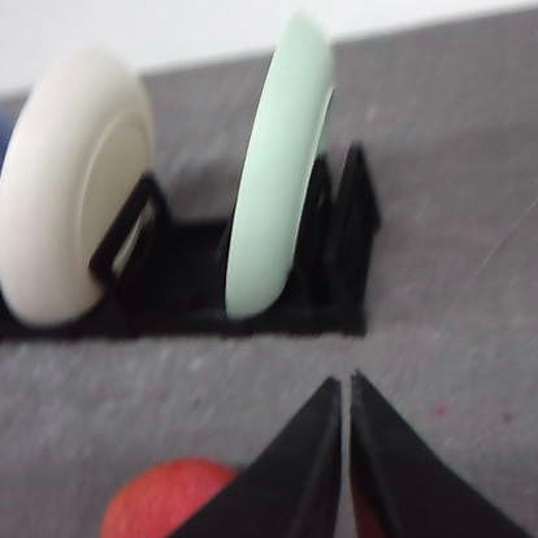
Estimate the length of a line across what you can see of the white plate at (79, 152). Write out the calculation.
Real size: about 17.3 cm
Opposite edges: (16, 316), (116, 62)
Size in the image = sqrt((116 - 16)^2 + (316 - 62)^2) = 273 px
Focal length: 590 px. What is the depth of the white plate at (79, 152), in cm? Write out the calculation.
Depth = focal length * real size / size in the image = 590 * 17.3 / 273 = 37.4 cm
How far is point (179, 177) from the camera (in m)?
0.586
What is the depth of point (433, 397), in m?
0.350
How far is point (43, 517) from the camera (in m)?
0.351
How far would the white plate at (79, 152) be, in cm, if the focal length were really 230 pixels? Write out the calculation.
Depth = focal length * real size / size in the image = 230 * 17.3 / 273 = 14.6 cm
